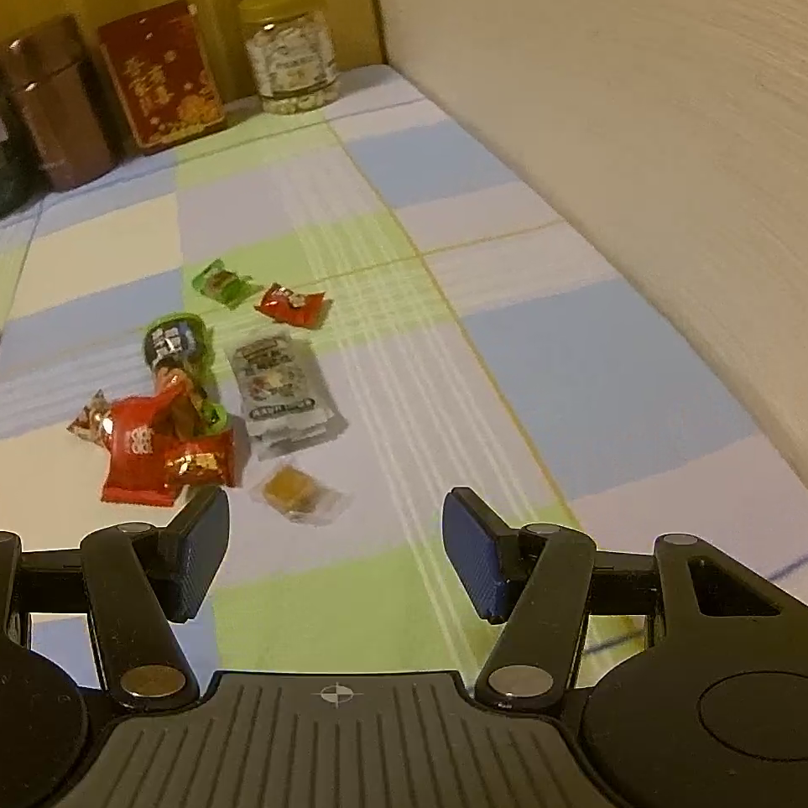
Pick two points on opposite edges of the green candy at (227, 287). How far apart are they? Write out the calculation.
True size ~ 4.2 cm
Opposite edges: (200, 271), (247, 299)
Size in the image = sqrt((247 - 200)**2 + (299 - 271)**2) = 55 px
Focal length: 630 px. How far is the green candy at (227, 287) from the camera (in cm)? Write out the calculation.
Depth = focal length * true size / size in the image = 630 * 4.2 / 55 = 48.1 cm
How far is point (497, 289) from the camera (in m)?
0.41
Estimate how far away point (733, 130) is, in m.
0.24
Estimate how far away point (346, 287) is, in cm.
43.6
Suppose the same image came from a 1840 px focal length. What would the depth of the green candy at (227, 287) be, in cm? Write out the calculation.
Depth = focal length * true size / size in the image = 1840 * 4.2 / 55 = 140.5 cm
